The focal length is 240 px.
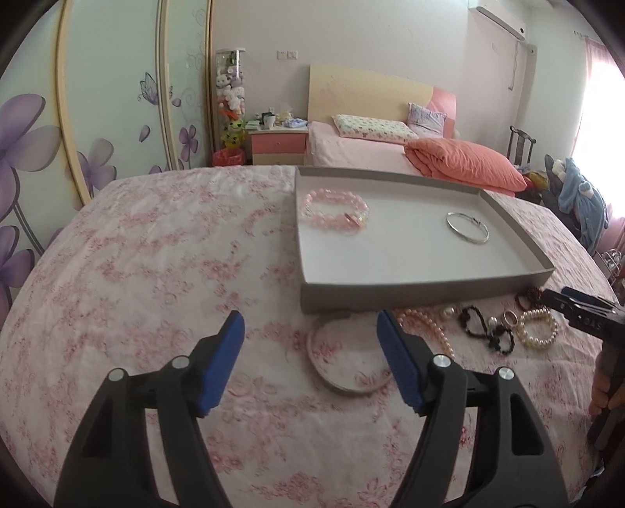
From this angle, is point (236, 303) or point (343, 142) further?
point (343, 142)

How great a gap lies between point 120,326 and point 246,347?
11.5 cm

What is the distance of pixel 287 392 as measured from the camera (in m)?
0.13

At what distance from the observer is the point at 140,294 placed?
0.17 m

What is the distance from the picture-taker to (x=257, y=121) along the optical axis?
5.813ft

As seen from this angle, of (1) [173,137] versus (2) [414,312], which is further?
(1) [173,137]

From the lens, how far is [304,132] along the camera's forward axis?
1694 millimetres

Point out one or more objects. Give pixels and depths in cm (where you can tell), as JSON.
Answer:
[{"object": "nightstand", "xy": [277, 145], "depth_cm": 175.1}, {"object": "silver bangle", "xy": [467, 228]}, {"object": "grey tray", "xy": [426, 281]}, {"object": "pink bead bracelet", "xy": [335, 209]}, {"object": "pink bed", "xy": [391, 152], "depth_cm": 143.4}, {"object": "white pearl bracelet", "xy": [537, 328]}]

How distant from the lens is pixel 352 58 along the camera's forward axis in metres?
1.56

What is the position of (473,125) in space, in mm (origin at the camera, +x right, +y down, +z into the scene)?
(1818, -1454, 1953)

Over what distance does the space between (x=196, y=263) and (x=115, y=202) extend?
0.833 ft

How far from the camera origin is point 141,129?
862mm

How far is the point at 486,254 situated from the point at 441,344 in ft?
0.54

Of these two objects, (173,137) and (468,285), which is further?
(173,137)

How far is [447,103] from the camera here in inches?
68.87

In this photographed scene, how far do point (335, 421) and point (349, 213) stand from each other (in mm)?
208

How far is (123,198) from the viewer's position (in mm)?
305

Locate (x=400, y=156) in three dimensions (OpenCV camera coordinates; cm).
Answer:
(58.5, -64.7, 141.1)
